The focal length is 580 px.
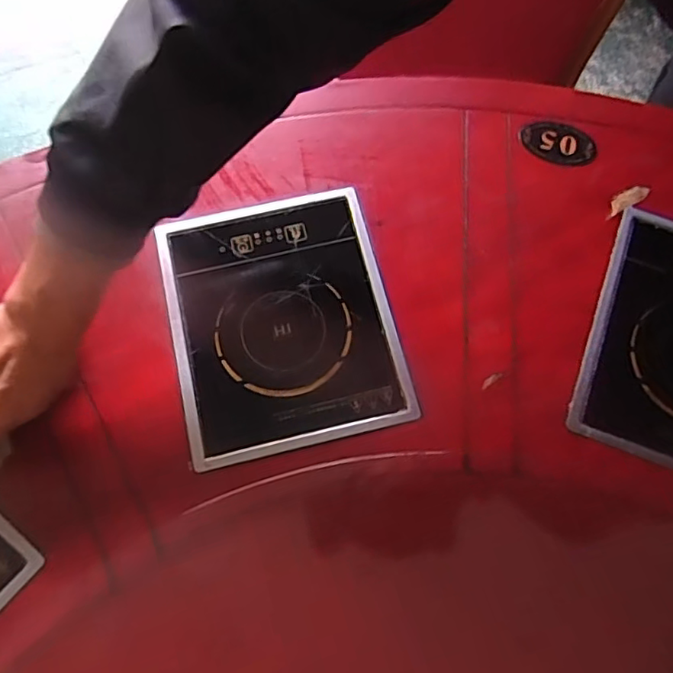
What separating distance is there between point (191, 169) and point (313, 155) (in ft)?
0.79

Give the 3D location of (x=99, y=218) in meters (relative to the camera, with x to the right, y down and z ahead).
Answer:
(-0.155, -0.077, 0.377)

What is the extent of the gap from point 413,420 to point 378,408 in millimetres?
32

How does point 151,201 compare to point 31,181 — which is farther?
point 31,181

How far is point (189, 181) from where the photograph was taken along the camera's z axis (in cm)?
38.2

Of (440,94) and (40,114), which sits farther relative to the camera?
(40,114)

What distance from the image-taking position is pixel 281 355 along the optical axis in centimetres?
51.6

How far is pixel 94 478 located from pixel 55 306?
16.1 centimetres

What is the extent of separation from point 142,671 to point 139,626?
3.1cm

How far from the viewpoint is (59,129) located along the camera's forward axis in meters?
0.35

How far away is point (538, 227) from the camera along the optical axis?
0.56 meters

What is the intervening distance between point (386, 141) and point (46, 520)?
0.47 meters

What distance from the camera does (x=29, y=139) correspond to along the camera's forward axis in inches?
62.78

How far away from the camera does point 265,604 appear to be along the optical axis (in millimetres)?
462

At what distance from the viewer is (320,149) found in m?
0.59

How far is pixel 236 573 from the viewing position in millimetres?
465

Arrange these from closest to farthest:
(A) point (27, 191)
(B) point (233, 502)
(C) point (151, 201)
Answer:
(C) point (151, 201) < (B) point (233, 502) < (A) point (27, 191)

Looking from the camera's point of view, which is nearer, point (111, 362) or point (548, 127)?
point (111, 362)

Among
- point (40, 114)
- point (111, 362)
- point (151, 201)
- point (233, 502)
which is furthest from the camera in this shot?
point (40, 114)

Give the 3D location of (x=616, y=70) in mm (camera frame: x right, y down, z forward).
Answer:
(800, -761, 1647)

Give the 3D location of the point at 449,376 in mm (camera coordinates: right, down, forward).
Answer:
(100, 36, 511)

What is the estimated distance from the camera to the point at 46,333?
41.4cm

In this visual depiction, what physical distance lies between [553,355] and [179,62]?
38.8cm
